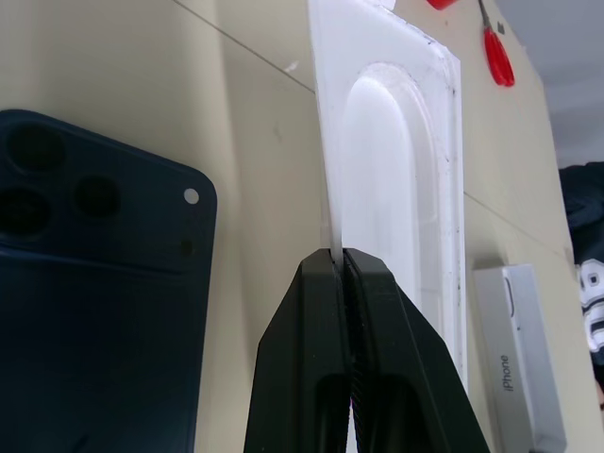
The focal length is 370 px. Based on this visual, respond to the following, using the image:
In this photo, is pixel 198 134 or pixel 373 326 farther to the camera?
pixel 198 134

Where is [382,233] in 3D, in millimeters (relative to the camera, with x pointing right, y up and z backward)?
(31, -2, -146)

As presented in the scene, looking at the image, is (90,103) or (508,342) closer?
(90,103)

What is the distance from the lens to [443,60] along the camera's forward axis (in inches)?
6.54

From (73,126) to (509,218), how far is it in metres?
0.45

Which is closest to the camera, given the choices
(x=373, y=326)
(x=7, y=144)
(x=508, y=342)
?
(x=373, y=326)

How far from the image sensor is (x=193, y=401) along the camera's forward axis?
0.428 ft

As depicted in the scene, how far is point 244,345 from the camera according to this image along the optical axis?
0.16 meters

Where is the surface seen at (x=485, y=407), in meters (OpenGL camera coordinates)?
(0.159, -0.156, -0.319)

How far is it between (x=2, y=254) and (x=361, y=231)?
11.1 cm

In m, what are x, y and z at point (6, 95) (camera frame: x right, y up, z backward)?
(-0.091, 0.041, -0.113)

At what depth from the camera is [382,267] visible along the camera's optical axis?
81mm

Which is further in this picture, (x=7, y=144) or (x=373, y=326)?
(x=7, y=144)

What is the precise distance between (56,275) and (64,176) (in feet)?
0.10

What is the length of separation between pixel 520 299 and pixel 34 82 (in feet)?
1.42

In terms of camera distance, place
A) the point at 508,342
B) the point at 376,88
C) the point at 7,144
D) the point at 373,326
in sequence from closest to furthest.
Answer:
the point at 373,326, the point at 7,144, the point at 376,88, the point at 508,342

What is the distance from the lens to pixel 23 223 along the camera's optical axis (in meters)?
0.10

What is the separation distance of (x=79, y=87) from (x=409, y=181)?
0.424ft

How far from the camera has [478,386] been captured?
1.040 feet

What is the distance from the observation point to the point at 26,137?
10.7 centimetres

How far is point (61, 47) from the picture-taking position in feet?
0.41

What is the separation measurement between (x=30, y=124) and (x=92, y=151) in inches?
0.70

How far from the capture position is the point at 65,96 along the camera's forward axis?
0.404ft
